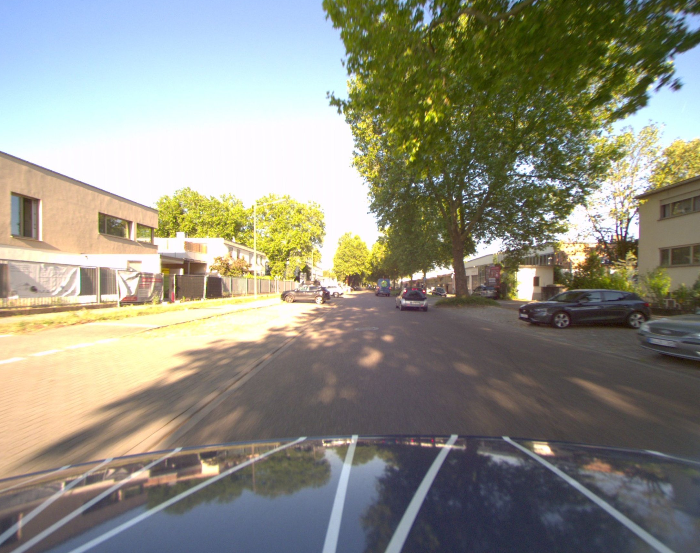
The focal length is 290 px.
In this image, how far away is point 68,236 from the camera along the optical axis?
18229 millimetres

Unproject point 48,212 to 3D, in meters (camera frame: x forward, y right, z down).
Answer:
(17.16, -17.08, -3.61)

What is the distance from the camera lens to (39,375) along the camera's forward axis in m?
5.18

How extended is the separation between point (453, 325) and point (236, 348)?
791 cm

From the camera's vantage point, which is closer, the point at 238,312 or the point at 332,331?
the point at 332,331

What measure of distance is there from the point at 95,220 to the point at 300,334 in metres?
19.0

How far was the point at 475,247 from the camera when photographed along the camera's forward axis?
28.0 metres

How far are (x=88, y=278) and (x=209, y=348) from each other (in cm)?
1103

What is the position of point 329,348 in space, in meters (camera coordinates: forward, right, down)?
(7.83, -0.54, 1.95)

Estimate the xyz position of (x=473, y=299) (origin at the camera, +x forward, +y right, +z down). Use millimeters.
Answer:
(21568, 9151, 1715)

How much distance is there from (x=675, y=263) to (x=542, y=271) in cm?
1295

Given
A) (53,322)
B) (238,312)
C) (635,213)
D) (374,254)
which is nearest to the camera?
(53,322)

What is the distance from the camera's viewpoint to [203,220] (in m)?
56.7

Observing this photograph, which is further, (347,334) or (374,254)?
(374,254)

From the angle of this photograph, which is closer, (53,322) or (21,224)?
(53,322)

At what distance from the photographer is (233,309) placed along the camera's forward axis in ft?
56.8

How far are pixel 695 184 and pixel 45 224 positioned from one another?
124 feet

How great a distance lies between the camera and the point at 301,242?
54.2 metres

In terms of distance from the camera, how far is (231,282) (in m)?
29.4

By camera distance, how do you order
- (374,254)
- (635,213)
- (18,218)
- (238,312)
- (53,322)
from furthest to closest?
(374,254) > (635,213) > (18,218) > (238,312) > (53,322)

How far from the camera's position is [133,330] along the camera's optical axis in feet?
31.2

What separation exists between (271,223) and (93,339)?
49995mm

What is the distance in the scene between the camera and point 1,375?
511 centimetres
